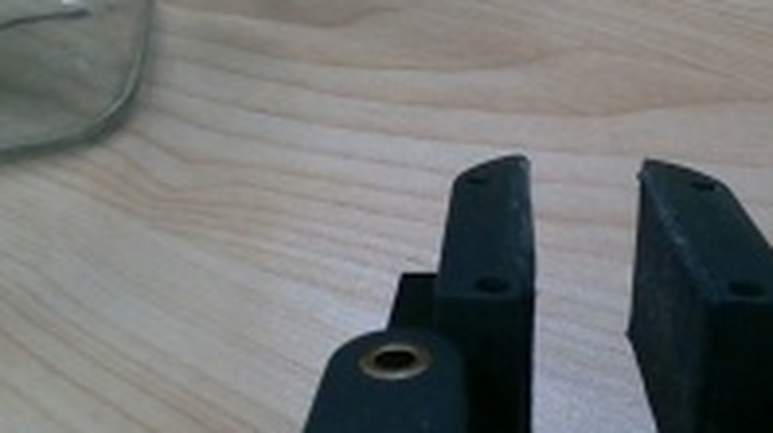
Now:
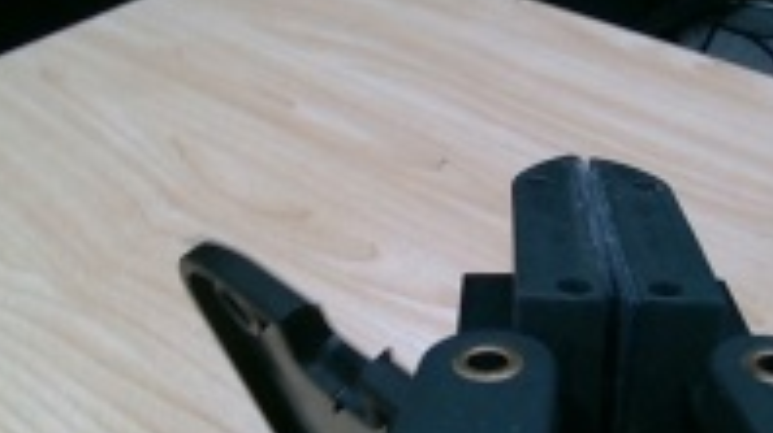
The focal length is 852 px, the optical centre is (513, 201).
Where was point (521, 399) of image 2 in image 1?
on the gripper
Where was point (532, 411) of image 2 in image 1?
on the gripper
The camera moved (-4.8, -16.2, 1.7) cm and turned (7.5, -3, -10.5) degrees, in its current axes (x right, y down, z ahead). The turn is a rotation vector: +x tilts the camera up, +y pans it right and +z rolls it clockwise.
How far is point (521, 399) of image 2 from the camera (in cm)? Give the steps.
In image 1: it moves with the camera, so can't triangulate
Depth by eye ≈ 6.8 cm
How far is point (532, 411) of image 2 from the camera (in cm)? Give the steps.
In image 1: it moves with the camera, so can't triangulate
Depth by eye ≈ 6.7 cm
